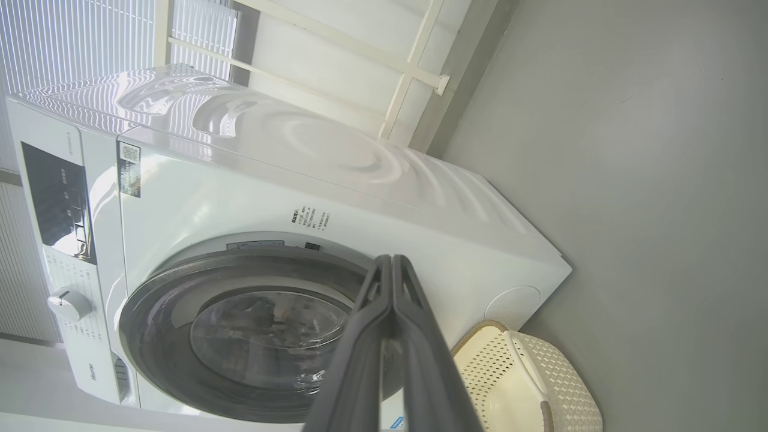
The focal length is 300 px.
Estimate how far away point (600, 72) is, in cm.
59.8
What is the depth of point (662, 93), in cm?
46.8
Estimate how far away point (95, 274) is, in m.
0.42
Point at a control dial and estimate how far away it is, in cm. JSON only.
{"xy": [68, 302], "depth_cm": 43.2}
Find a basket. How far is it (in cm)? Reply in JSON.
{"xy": [550, 393], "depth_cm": 40.2}
